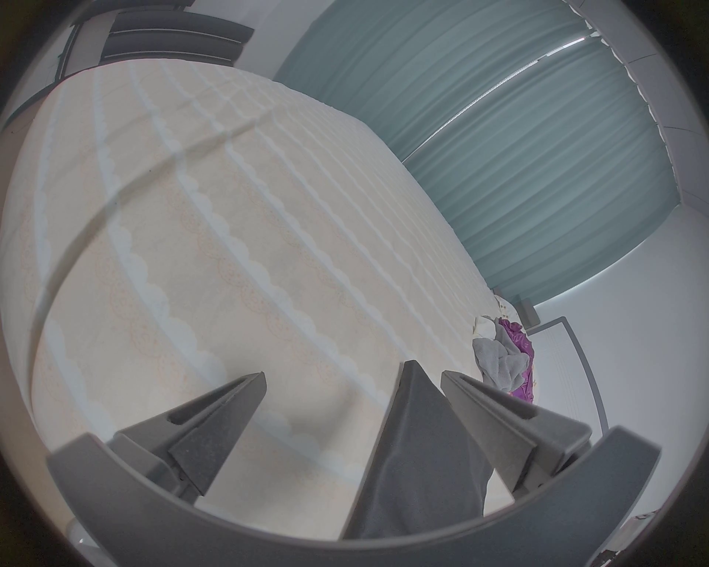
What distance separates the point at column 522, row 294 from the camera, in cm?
About 137.5 cm
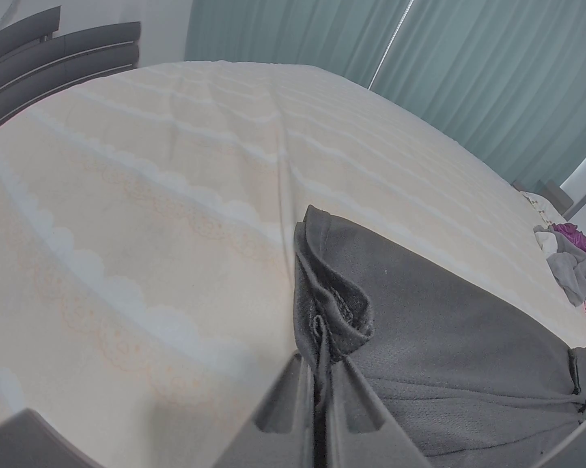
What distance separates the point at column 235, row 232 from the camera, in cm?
About 12.5 cm
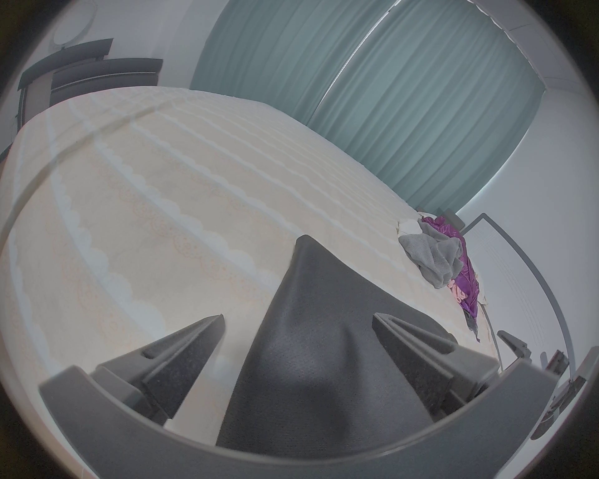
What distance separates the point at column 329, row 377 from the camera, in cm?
About 8.7 cm
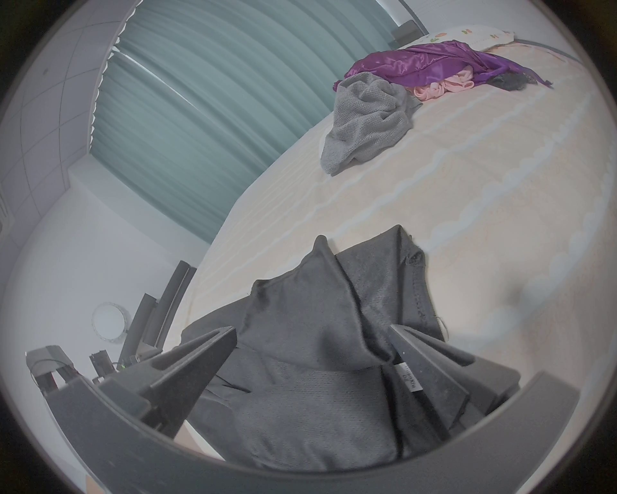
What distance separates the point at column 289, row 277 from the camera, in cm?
About 20.1 cm
